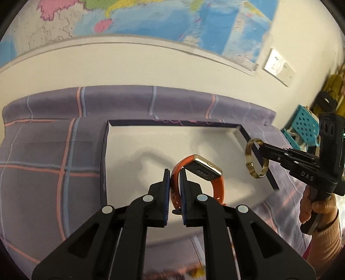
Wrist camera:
Which is nearest the camera out of the orange watch @ (206, 170) and the dark blue tray @ (103, 155)?
The orange watch.
Can you tell how far point (143, 51) is from the camera?
Around 222 mm.
is point (77, 93) closer than 500 mm to the camera
Yes.
How far off is point (64, 149) from whoever took this picture?
Around 162 mm.
Camera-to-point (220, 114) range?
Around 382 mm.
I'd like the distance from the camera to point (281, 123).
Around 635 mm.
